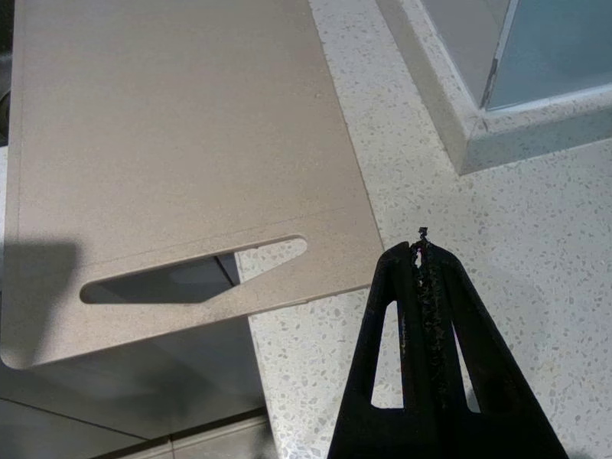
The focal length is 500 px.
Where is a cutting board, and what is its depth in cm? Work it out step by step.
Position in the image: (183, 163)
Edge pixels: (8, 184), (362, 184)
Size in pixels = 362 − 8 = 354 px
Real size ≈ 24.0 cm
Depth = focal length × real size / size in pixels = 500 × 24.0 / 354 = 33.9 cm
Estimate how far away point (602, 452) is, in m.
0.27
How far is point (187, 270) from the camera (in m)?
0.32
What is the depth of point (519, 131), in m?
0.33
